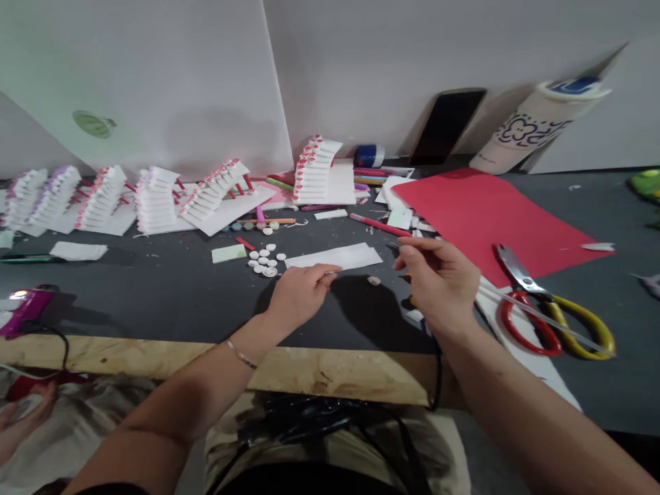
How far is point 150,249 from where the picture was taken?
382 millimetres

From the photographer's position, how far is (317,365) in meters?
0.296

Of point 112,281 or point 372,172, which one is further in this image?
point 372,172

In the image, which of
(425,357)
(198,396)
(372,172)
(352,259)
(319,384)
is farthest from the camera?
(372,172)

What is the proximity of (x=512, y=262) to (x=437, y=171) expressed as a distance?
0.302 m

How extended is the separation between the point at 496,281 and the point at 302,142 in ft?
1.654

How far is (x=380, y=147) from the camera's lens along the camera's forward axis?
0.517 metres

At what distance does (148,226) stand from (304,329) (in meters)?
0.424

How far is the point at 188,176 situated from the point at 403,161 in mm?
505

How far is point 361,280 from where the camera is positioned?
1.225 ft

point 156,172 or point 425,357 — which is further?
point 156,172

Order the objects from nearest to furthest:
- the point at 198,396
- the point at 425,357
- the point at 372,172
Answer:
the point at 198,396
the point at 425,357
the point at 372,172

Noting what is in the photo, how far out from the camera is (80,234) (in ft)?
1.287

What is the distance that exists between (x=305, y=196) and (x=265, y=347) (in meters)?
0.360

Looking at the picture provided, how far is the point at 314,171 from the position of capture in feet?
1.480

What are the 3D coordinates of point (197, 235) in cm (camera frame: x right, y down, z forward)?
(-27.6, -3.4, 41.0)

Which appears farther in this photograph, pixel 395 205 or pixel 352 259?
pixel 395 205

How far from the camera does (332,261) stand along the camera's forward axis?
38.8 centimetres

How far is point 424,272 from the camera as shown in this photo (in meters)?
0.263

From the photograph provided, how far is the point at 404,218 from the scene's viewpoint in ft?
1.467

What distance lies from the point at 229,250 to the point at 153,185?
0.852ft

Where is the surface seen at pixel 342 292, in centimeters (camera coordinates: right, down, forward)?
(1.8, 9.7, 35.7)

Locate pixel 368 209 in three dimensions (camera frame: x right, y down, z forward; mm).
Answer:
(74, -103, 472)
